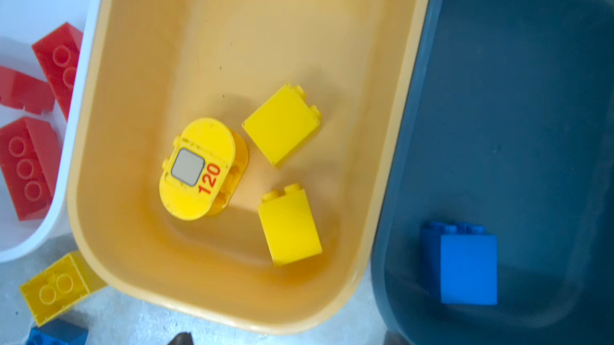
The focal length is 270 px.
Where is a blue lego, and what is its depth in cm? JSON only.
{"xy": [457, 247], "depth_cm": 16.1}
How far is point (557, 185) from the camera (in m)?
0.18
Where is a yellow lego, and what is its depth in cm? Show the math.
Pixel: (282, 125)
Edges: (256, 145), (306, 104)
Size in the image = sqrt((306 - 256)^2 + (145 - 104)^2) = 65 px
Actual size: about 3.8 cm
Distance = focal length * actual size / size in the image = 270 * 3.8 / 65 = 15.8 cm
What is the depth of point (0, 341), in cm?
22.6
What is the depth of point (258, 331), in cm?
14.0
